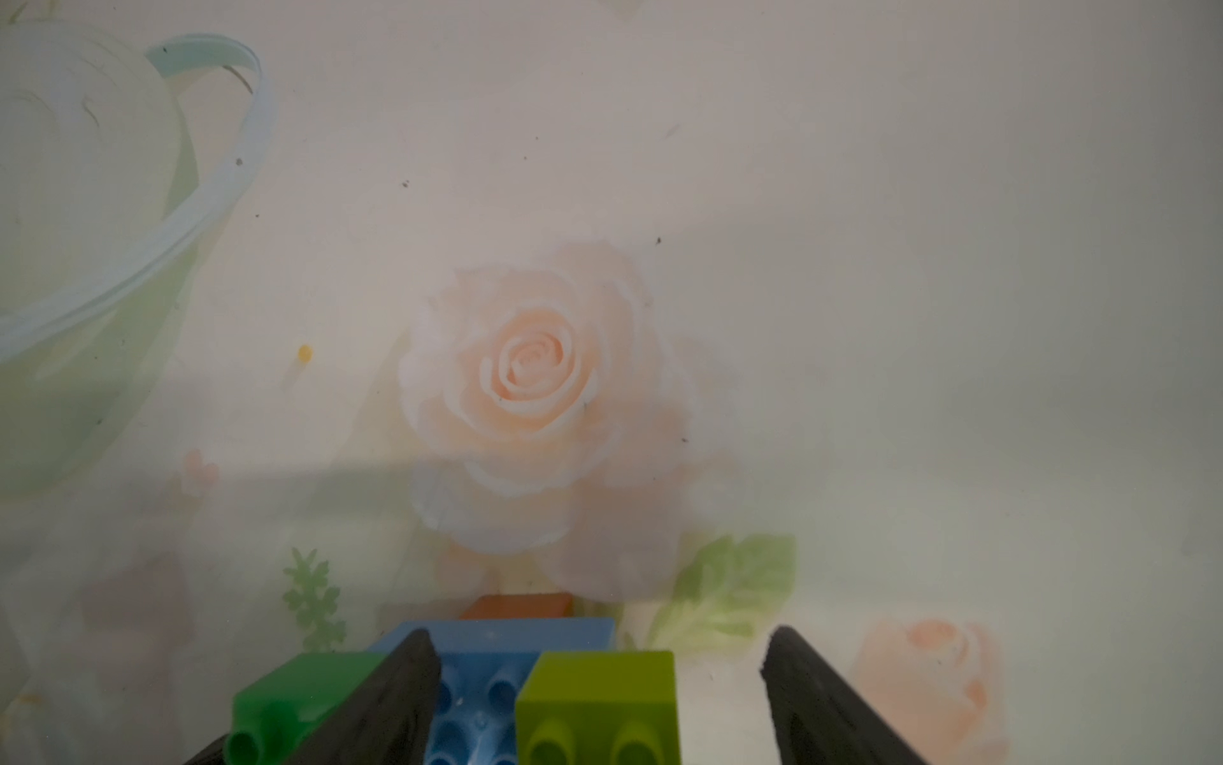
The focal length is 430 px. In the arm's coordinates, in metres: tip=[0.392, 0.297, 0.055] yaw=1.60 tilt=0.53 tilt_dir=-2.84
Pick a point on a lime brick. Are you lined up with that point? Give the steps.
Lime brick: pixel (595, 702)
Where the gripper would land: (603, 644)
Error right in the image ≈ 0.002 m
Error up in the image ≈ -0.002 m
Image right, in the arm's axes = (cos(yaw), sin(yaw)) = (cos(1.60), sin(1.60)) = (-0.029, 1.000)
Image up, in the arm's axes = (-sin(yaw), cos(yaw)) = (-1.000, -0.029)
Move = error right * image right + error up * image up = 0.002 * (-0.029, 1.000) + (-0.002) * (-1.000, -0.029) = (0.002, 0.002) m
Target = tip + move = (0.392, 0.297) + (0.002, 0.002) = (0.394, 0.299) m
Distance to move = sqrt(0.002^2 + 0.002^2) = 0.003 m
Lined up (within 0.02 m)? 0.003 < 0.02, so yes
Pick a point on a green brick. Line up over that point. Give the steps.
Green brick: pixel (290, 697)
Where the gripper would land: (603, 644)
Error right in the image ≈ -0.065 m
Error up in the image ≈ -0.010 m
Image right, in the arm's axes = (cos(yaw), sin(yaw)) = (cos(1.60), sin(1.60)) = (-0.029, 1.000)
Image up, in the arm's axes = (-sin(yaw), cos(yaw)) = (-1.000, -0.029)
Move = error right * image right + error up * image up = -0.065 * (-0.029, 1.000) + (-0.010) * (-1.000, -0.029) = (0.012, -0.065) m
Target = tip + move = (0.392, 0.297) + (0.012, -0.065) = (0.404, 0.232) m
Distance to move = sqrt(0.012^2 + (-0.065)^2) = 0.066 m
Lined up before the move (within 0.02 m)? 0.066 >= 0.02, so no
